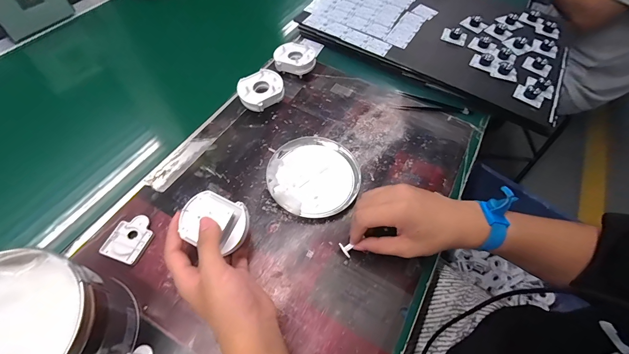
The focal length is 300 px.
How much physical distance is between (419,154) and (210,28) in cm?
72.4

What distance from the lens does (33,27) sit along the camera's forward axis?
55.1cm

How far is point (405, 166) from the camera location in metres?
0.451

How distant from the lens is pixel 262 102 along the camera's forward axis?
462mm

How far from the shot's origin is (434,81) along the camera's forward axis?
52.7 centimetres

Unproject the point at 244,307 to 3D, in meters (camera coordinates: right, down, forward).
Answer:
(-0.062, 0.116, 0.267)

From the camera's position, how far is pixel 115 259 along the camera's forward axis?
349 millimetres

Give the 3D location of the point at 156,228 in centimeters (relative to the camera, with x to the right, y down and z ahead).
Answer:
(-19.5, 6.3, 37.1)

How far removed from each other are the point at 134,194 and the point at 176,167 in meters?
0.062

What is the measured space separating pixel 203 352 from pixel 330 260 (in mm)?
167

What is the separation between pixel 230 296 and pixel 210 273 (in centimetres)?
2.8

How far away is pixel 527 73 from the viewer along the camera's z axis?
1.795ft

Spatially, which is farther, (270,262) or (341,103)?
(341,103)

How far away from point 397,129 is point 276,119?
0.641ft

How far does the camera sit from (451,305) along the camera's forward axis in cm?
51.7

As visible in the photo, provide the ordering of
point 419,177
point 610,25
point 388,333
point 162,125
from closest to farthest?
point 388,333 < point 419,177 < point 610,25 < point 162,125

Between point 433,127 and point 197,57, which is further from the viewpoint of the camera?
point 197,57

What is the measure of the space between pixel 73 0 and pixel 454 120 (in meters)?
0.828

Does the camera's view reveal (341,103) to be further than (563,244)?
Yes

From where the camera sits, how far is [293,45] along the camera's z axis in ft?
1.739

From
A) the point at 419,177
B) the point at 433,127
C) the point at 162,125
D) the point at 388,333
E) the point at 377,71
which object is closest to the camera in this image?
the point at 388,333

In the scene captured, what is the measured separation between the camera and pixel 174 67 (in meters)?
0.902

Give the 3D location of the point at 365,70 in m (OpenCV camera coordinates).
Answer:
(0.094, -0.197, 0.556)
